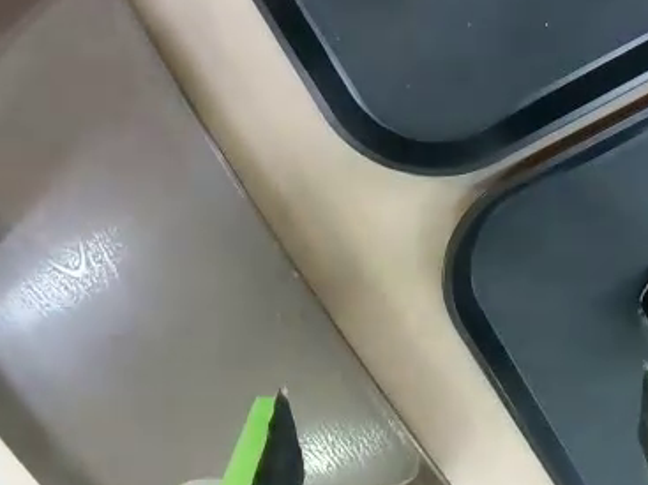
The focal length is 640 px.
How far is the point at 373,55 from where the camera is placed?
0.285 metres

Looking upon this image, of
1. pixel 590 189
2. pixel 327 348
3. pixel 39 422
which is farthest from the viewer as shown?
pixel 39 422

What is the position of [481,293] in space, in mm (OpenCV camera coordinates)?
(80, 27, 320)

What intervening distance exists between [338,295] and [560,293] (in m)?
0.118

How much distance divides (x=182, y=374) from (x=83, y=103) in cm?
17.0

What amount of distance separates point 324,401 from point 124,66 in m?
0.217

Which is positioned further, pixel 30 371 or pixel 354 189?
pixel 30 371

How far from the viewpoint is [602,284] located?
0.306 meters

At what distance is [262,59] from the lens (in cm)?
29.8

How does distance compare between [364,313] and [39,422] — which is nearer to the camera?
[364,313]

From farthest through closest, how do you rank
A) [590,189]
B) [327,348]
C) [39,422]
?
[39,422]
[327,348]
[590,189]

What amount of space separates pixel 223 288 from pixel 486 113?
16.9 cm

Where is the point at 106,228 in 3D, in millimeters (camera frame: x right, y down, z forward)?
(-124, -8, 350)

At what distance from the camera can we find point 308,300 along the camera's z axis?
34.2 cm

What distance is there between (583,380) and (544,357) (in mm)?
28

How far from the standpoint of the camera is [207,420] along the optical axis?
15.45 inches

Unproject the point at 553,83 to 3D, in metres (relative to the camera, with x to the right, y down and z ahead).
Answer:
(0.104, -0.074, 0.272)

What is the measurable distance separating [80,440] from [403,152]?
0.315m

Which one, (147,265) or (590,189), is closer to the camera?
(590,189)

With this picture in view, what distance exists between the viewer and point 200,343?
14.51 inches

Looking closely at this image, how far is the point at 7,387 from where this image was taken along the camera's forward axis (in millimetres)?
422

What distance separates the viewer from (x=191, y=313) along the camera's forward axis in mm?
361

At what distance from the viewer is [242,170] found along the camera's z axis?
12.69 inches
